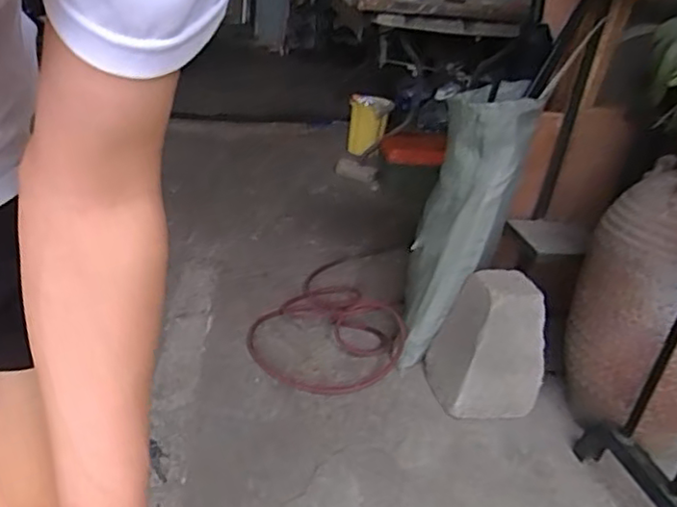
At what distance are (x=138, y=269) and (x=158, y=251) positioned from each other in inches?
0.64

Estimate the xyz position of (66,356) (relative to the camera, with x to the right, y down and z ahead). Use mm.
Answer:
(-157, 60, 349)

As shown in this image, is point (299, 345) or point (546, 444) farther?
point (299, 345)

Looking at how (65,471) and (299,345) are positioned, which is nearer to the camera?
(65,471)

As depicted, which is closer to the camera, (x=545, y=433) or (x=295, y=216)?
(x=545, y=433)

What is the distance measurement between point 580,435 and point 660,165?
587 millimetres

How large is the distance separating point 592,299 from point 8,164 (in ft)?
4.137

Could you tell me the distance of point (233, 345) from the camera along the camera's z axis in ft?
5.263

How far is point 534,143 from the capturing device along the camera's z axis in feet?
5.724

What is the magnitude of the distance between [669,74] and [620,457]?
75.7 cm

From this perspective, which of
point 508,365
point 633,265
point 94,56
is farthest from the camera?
point 508,365

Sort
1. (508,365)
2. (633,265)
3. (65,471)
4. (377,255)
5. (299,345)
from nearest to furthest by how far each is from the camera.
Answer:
(65,471) < (633,265) < (508,365) < (299,345) < (377,255)

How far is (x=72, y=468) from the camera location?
0.359m

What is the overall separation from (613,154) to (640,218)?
0.879 ft

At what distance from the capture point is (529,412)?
1497mm

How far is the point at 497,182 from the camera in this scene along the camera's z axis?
141.8 cm

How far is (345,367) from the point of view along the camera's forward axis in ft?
5.278

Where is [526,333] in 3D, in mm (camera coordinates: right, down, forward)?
(391, 173, 1451)

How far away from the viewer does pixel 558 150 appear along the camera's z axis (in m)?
1.714

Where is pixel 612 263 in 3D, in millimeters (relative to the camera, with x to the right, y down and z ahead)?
(531, 22, 1375)

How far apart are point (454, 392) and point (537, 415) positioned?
212 mm

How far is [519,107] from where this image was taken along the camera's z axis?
57.36 inches

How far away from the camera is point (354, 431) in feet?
4.628
